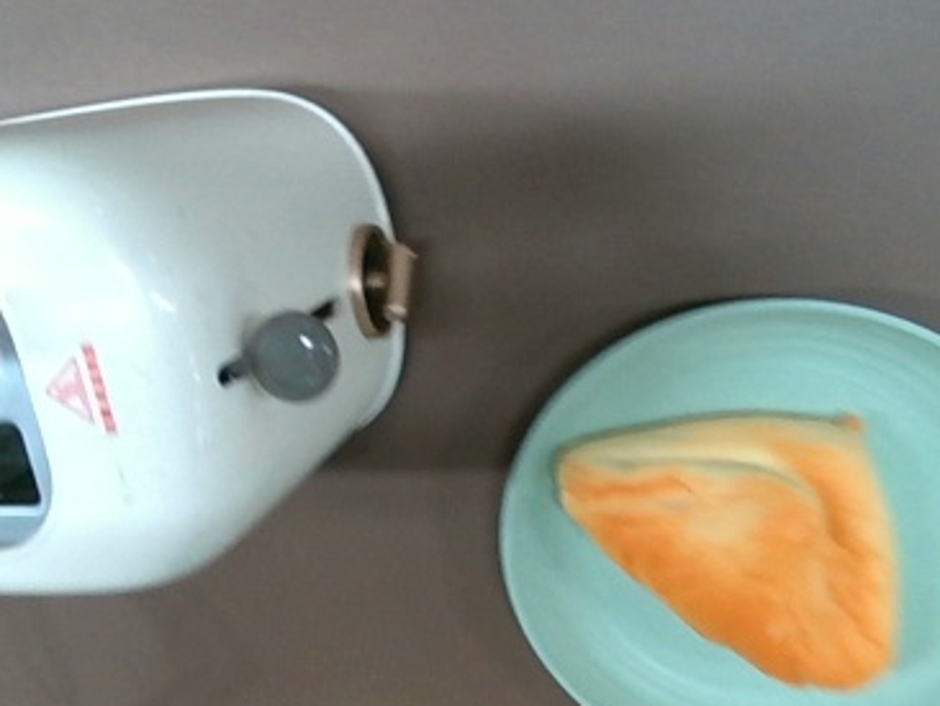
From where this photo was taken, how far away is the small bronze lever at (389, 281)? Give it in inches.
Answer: Roughly 13.3 in.
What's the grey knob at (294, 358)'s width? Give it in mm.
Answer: 24 mm, roughly.
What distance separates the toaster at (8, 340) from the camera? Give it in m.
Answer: Close to 0.256 m.
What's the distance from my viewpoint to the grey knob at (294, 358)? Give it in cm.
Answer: 25.1 cm from the camera.
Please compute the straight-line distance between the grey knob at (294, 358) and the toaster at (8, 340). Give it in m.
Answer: 0.075 m or so.
